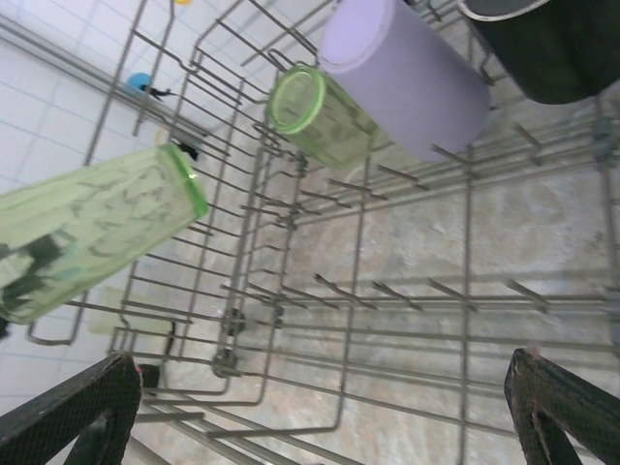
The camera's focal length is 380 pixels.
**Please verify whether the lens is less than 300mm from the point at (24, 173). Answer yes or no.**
no

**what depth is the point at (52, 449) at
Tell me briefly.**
Looks like 67mm.

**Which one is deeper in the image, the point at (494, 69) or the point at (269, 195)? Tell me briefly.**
Farther: the point at (269, 195)

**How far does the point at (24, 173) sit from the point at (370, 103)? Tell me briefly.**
Approximately 688mm.

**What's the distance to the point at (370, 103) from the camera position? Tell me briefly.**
I'd estimate 267mm.

